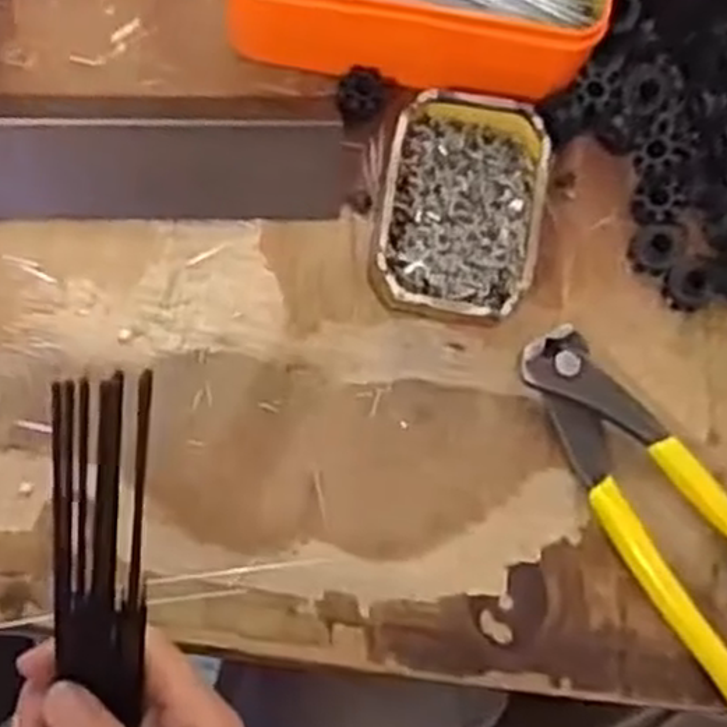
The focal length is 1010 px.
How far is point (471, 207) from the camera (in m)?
0.391
